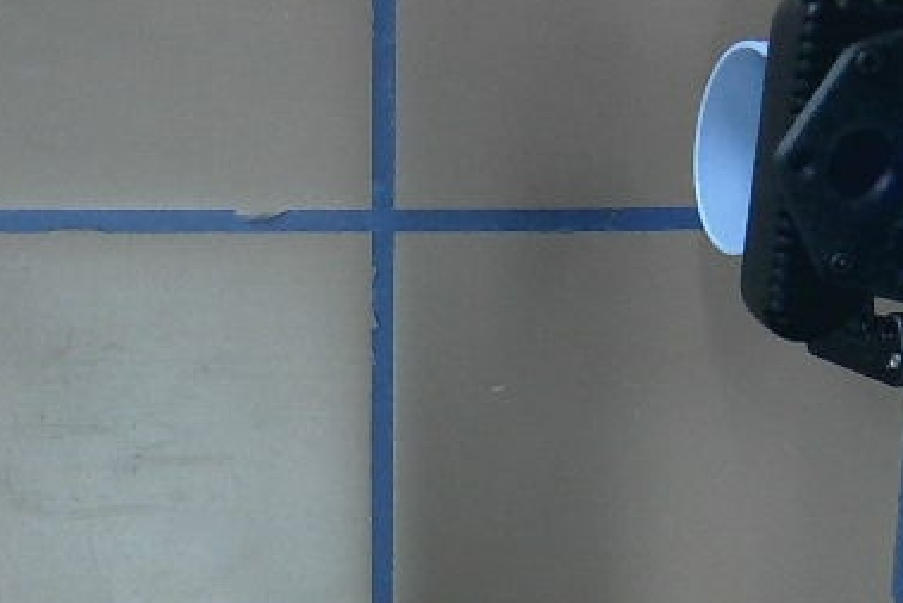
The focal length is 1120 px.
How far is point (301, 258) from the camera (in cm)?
48.6
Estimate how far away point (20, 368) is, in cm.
49.2
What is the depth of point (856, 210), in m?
0.266
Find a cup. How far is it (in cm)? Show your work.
Location: (723, 139)
Edge pixels: (712, 244), (738, 40)
Size in the image = √((738 − 712)² + (244 − 40)²) = 206 px
True size ≈ 7.8 cm
Depth = focal length × true size ÷ size in the image = 1120 × 7.8 ÷ 206 = 42.4 cm
